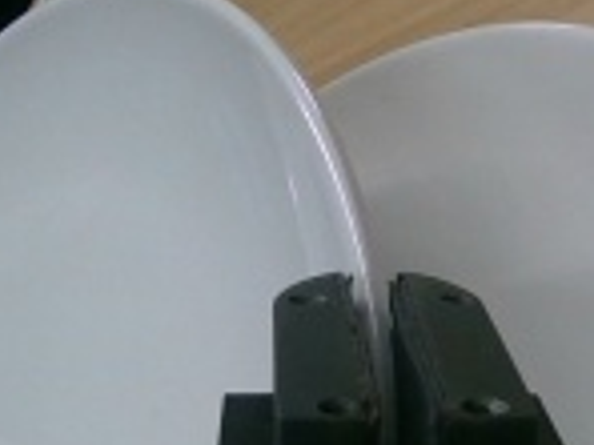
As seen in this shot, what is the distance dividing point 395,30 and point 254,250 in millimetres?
115

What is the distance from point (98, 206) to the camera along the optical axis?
0.639ft

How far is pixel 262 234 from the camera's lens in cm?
14.8

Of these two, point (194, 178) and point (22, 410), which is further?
point (22, 410)

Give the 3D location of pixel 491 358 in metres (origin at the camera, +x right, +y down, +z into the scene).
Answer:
(0.018, 0.013, 0.082)

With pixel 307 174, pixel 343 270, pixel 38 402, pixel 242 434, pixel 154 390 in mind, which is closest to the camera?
pixel 242 434

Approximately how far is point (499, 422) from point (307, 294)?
0.109ft

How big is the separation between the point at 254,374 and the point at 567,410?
48mm

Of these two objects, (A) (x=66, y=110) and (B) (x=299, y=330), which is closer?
(B) (x=299, y=330)

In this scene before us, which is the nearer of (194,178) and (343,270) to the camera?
(343,270)

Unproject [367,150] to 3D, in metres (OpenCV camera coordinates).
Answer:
(0.014, -0.015, 0.183)

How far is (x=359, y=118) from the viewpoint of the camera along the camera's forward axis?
7.32 inches

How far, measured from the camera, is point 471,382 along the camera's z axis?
0.253ft

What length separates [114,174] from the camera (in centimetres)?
19.3

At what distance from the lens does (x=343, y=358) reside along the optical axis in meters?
0.08

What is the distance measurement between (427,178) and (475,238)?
1.8 centimetres

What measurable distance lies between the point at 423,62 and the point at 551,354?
0.211 ft

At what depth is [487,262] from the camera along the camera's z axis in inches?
5.98

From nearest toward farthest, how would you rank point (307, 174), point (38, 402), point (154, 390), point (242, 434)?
point (242, 434), point (307, 174), point (154, 390), point (38, 402)

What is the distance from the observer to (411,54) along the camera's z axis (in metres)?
0.17

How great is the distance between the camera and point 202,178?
17.0 cm

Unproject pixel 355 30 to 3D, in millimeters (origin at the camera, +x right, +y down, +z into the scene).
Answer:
(17, -56, 261)

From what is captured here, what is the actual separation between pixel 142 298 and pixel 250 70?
0.05 m
